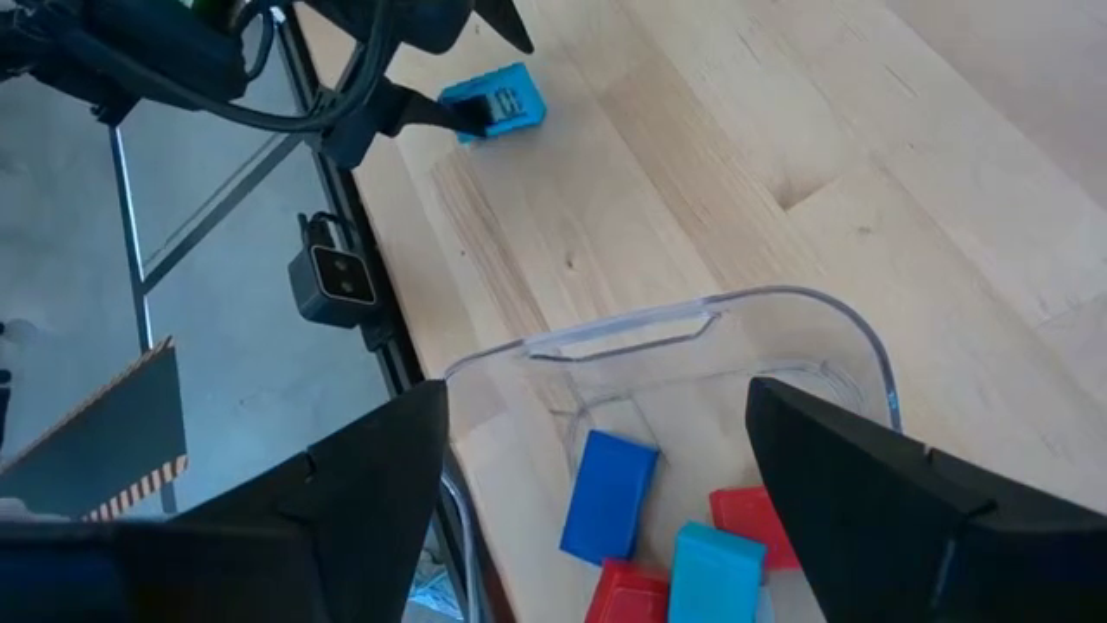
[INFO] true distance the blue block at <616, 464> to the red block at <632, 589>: 0.056 meters
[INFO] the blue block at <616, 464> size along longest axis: 0.061 meters
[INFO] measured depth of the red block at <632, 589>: 0.250 meters
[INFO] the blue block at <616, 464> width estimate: 0.035 meters
